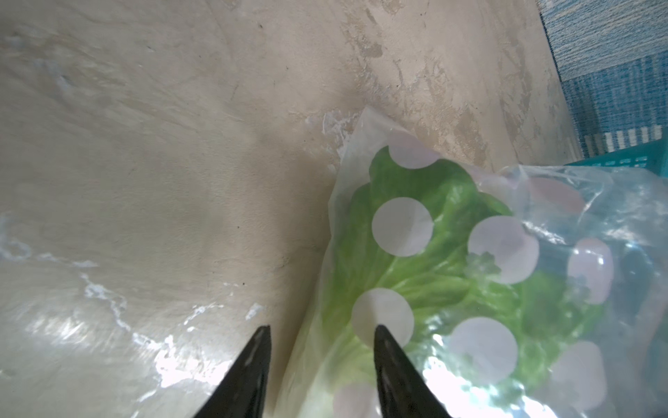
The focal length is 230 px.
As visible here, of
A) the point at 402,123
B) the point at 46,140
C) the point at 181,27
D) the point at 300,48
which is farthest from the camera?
the point at 402,123

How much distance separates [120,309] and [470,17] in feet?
1.168

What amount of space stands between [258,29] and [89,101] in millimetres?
88

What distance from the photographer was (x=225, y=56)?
0.125m

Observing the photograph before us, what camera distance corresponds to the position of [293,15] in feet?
0.468

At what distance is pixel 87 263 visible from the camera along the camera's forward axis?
0.333 ft

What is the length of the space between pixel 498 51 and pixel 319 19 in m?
0.244

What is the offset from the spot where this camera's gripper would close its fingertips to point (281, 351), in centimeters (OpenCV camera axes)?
(-2.7, 3.9, 5.6)

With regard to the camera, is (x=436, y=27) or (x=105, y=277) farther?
(x=436, y=27)

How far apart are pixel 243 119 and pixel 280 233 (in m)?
0.066

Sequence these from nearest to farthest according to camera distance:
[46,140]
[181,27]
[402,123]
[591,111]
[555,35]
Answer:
[46,140] → [181,27] → [402,123] → [555,35] → [591,111]

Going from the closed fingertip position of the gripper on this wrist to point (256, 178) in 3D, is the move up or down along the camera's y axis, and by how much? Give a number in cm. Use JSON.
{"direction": "up", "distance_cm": 6.4}

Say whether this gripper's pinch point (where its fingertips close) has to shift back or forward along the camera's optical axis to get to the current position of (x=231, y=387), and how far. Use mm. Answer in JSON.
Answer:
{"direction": "back", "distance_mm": 32}

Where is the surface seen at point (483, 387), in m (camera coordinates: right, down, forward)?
(0.068, 0.073, 0.098)

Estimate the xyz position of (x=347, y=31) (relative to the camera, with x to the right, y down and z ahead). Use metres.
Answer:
(0.017, -0.112, 0.163)

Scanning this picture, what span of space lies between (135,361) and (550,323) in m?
0.189

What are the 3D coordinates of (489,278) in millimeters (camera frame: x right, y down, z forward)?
(73, 31, 103)

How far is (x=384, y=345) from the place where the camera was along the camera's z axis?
0.084 metres

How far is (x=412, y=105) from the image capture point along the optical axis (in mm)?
201

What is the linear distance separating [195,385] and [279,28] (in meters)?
0.195

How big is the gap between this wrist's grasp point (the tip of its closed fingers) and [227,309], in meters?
0.066

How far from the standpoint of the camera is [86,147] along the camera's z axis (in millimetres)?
99

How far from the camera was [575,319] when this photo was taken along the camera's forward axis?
10.0 cm

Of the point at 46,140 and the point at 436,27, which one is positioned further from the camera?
the point at 436,27

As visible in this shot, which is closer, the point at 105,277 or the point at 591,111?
the point at 105,277

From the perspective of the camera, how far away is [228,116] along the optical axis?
127mm

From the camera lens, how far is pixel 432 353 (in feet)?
0.330
